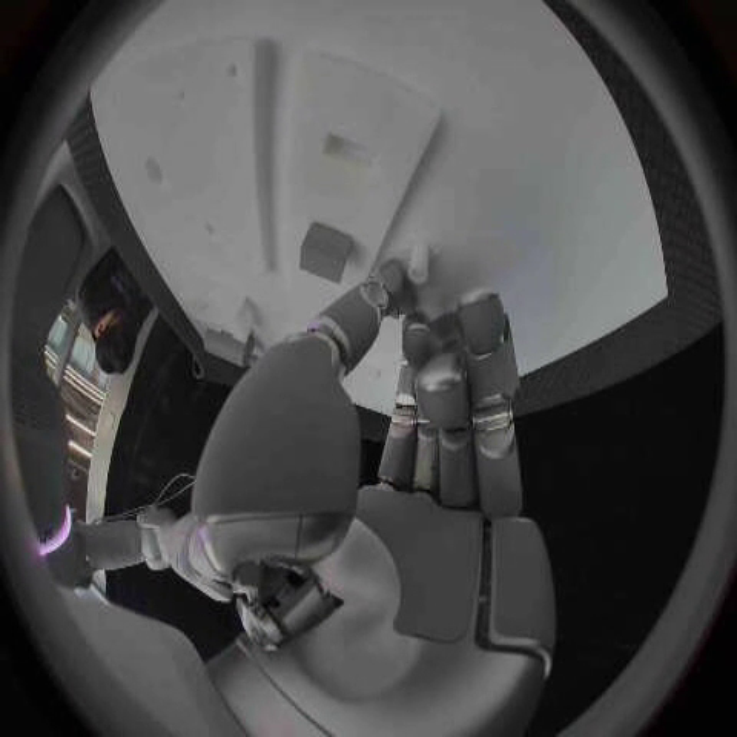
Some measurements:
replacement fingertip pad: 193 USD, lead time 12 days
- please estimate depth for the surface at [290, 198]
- around 3.2 inches
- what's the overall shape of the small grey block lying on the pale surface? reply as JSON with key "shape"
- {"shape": "box"}
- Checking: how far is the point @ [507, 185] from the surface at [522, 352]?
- around 4.4 inches
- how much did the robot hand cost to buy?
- Can't tell what the hand cost from a photo.
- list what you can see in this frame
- A grey robot hand with jointed fingers, a pale work surface, a small grey block, a small pale cylindrical piece near the fingertips, some thin wires and part of a person's dark-haired head at the left.
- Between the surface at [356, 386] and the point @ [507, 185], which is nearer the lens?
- the point @ [507, 185]
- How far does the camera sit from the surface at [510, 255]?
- around 3.3 inches
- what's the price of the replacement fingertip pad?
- The replacement fingertip pad is 193 USD.
